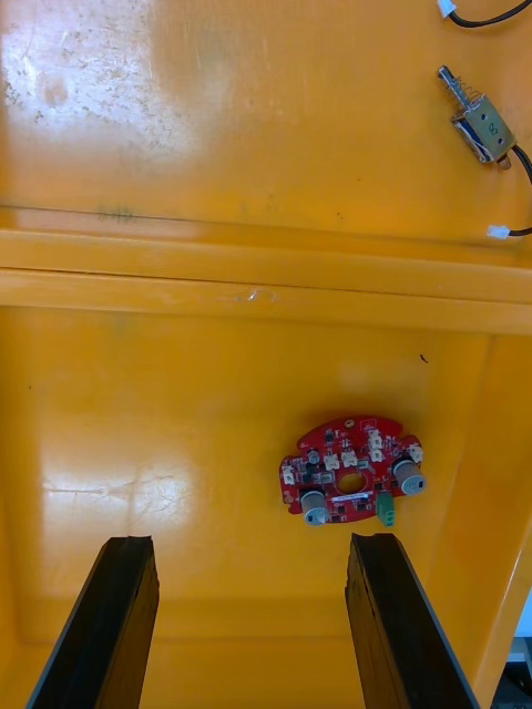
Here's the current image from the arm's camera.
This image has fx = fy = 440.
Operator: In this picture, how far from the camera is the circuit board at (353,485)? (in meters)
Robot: Roughly 0.285 meters from the viewpoint.
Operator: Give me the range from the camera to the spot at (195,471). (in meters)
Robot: It's about 0.279 meters away.
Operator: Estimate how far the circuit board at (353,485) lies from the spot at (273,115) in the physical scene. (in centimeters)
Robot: Around 22.5 centimeters.
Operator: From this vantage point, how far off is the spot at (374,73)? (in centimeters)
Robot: That's 21.5 centimeters.
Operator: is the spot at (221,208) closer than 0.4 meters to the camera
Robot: yes
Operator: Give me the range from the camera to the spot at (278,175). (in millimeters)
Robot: About 227 millimeters from the camera.
